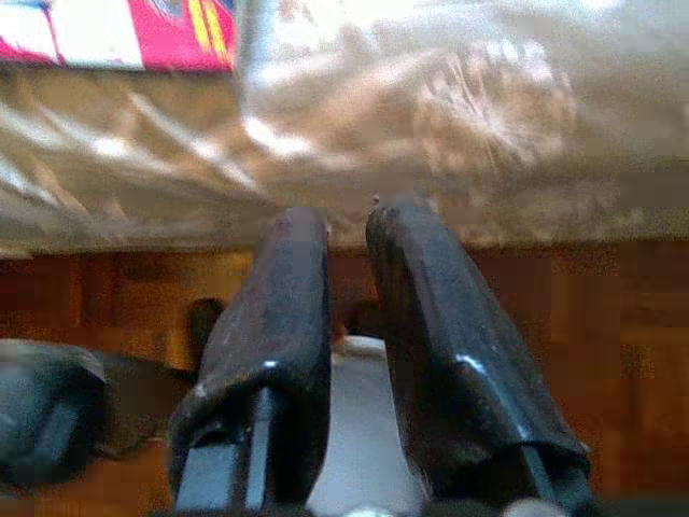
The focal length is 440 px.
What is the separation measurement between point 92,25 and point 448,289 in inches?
10.50

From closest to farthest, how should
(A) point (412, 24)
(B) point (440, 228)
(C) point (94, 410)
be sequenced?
(B) point (440, 228), (A) point (412, 24), (C) point (94, 410)

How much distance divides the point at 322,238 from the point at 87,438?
339mm

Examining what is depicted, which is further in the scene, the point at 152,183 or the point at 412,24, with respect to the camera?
the point at 152,183

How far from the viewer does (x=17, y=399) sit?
0.948 feet

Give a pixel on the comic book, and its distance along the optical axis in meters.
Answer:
[120, 32], 0.236 meters

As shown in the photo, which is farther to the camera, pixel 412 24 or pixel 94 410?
pixel 94 410

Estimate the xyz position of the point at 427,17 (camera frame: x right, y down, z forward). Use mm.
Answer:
(47, -129, 230)

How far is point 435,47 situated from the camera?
23.4cm

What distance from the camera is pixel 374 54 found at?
23.8 centimetres

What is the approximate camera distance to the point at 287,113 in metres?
0.256

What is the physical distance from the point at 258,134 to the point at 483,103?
0.442 ft

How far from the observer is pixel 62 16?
23.6 centimetres

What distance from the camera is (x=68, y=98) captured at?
0.837ft

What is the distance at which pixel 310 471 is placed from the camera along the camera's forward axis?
2.77 inches

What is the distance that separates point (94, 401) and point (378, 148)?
0.288 m

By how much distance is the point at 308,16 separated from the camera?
23.5 cm

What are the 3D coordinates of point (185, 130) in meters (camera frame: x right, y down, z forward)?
(-0.095, -0.077, 0.263)
